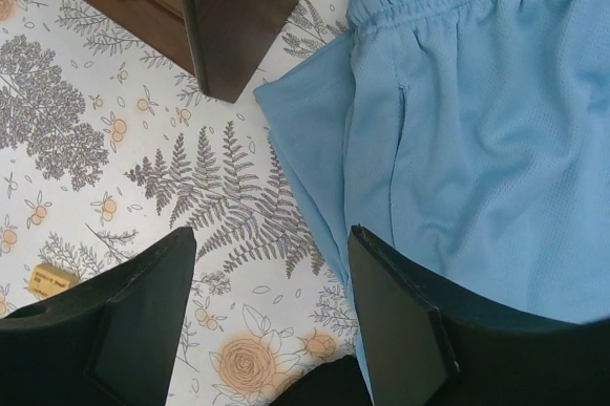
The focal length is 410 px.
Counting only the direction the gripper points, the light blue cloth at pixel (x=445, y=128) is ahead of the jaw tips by 80 mm.
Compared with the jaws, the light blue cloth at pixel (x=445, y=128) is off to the right.
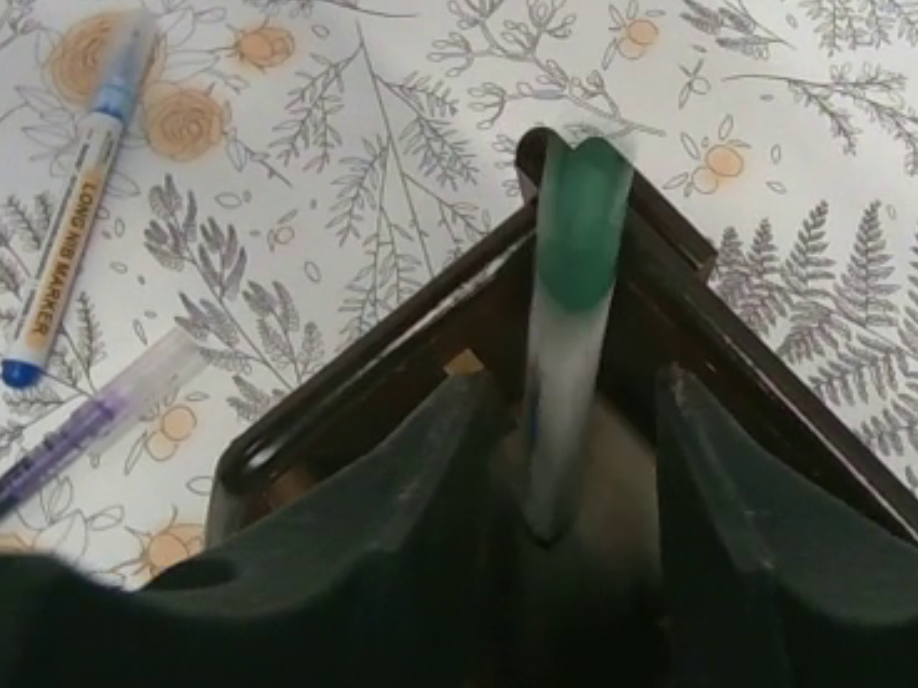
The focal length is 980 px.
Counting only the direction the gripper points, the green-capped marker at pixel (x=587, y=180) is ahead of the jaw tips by 28 mm.
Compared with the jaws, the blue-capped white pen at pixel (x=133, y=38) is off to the left.
